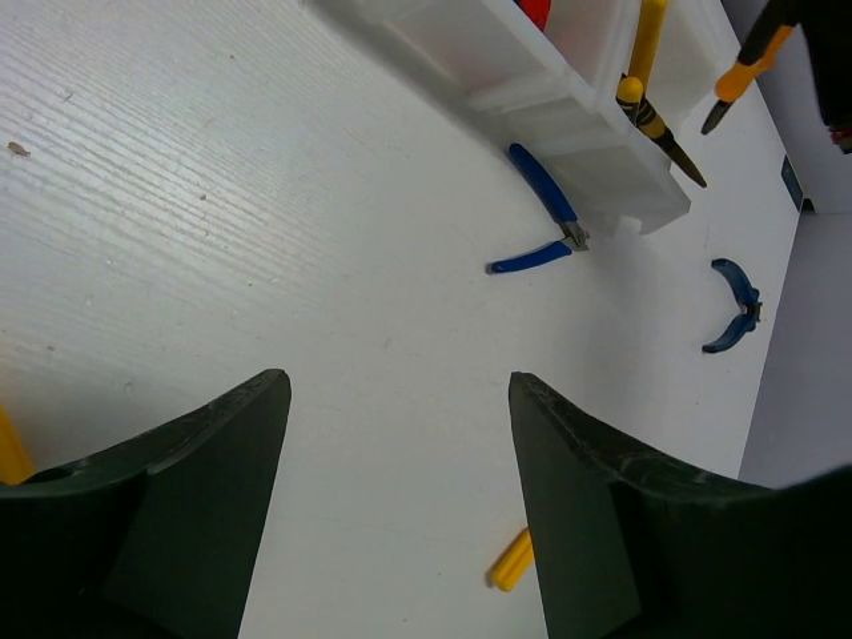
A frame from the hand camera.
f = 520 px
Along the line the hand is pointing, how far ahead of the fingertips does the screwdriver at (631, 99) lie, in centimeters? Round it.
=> Around 22 cm forward.
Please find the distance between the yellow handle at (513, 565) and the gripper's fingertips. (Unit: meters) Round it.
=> 0.31 m away.
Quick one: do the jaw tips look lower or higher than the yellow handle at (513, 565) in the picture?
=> The jaw tips are higher in the picture.
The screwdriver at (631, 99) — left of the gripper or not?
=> nope
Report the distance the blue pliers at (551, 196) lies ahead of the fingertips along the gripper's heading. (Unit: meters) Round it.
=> It's 0.24 m.
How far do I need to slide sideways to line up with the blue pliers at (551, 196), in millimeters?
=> My estimate is 106 mm right.
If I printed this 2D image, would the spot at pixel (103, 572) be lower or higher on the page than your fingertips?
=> In the 2D image, the spot at pixel (103, 572) appears lower than the fingertips.
